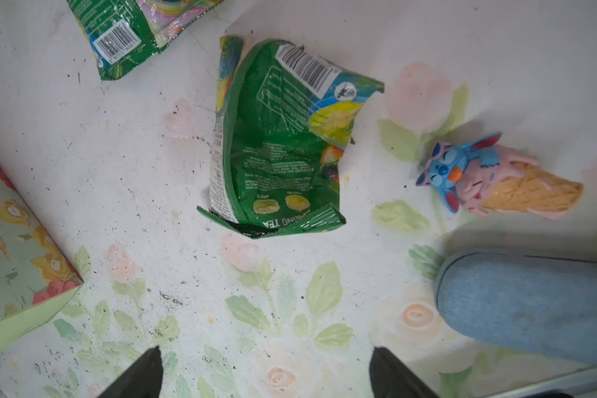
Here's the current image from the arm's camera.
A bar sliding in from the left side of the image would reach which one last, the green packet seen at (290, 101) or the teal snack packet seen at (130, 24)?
The green packet
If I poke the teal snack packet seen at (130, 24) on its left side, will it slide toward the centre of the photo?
Yes
